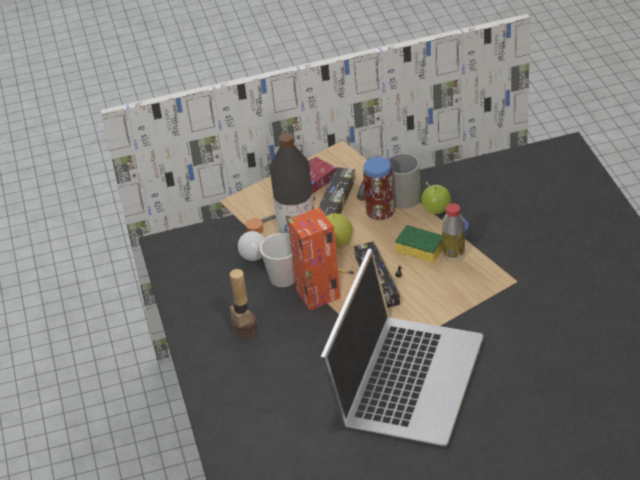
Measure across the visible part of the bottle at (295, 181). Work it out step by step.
Real span ≈ 8.3 cm
Edge pixels: (272, 184), (310, 180)
Span in pixels = √((310 - 272)² + (184 - 180)²) = 38 px
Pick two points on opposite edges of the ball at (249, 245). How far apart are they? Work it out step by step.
Real span ≈ 6.1 cm
Edge pixels: (248, 259), (252, 232)
Span in pixels = √((252 - 248)² + (259 - 232)²) = 27 px
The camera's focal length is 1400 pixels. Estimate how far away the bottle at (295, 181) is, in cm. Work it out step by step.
Distance = focal length · real span / span in pixels = 1400 · 8.3 / 38 = 305.8 cm
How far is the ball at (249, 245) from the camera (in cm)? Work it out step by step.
Distance = focal length · real span / span in pixels = 1400 · 6.1 / 27 = 316.3 cm
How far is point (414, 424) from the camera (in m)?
2.776
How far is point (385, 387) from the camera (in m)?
2.854
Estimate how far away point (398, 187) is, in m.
3.248
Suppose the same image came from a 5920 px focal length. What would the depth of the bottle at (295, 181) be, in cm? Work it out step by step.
Distance = focal length · real span / span in pixels = 5920 · 8.3 / 38 = 1293.1 cm
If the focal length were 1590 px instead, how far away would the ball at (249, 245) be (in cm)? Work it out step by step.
Distance = focal length · real span / span in pixels = 1590 · 6.1 / 27 = 359.2 cm
